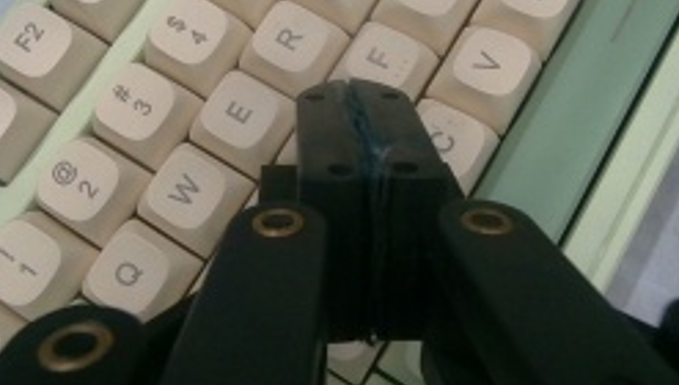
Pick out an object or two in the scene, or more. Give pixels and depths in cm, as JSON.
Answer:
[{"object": "keys", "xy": [240, 116], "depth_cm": 11.8}]

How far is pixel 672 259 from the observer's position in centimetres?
13.2

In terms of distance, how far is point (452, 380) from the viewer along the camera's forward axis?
0.079 meters

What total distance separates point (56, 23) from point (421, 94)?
3.04 inches

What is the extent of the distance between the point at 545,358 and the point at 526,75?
2.86 inches

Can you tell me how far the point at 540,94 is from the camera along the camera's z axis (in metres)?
0.118

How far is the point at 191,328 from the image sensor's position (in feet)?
0.198

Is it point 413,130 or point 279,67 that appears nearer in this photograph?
point 413,130

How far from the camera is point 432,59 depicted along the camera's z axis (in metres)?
0.121

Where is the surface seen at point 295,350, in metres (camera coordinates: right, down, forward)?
(-0.004, 0.015, 0.058)

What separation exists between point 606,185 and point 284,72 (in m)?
0.066

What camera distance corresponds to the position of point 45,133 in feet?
0.406

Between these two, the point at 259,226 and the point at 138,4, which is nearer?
the point at 259,226

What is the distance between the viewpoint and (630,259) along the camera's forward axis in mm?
133

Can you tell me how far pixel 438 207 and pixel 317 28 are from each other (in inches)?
2.20

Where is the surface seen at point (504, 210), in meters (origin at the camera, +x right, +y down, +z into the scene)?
(0.022, 0.002, 0.081)

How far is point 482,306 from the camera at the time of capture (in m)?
0.066

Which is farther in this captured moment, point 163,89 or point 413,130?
point 163,89
